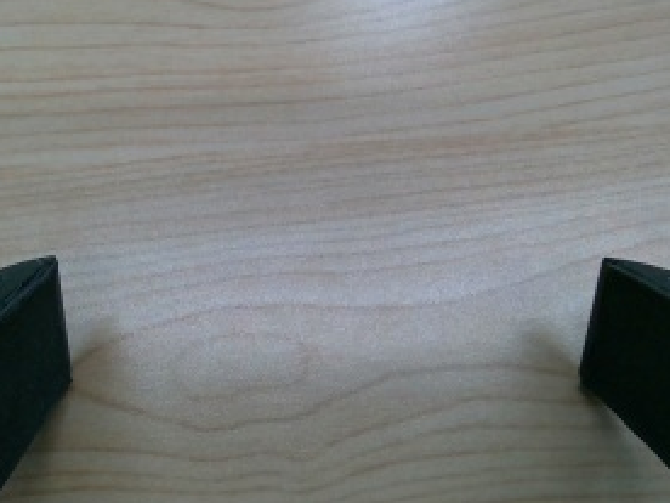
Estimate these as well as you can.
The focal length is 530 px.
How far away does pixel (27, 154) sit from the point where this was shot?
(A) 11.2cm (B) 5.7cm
A

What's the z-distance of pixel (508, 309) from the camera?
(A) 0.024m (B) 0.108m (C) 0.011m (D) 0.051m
B

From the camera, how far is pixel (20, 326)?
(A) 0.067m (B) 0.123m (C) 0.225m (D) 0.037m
A

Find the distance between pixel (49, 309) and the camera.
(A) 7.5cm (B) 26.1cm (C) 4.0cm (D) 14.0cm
A

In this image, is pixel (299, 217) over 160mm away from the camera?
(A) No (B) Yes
A

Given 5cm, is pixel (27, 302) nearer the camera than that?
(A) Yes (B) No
B

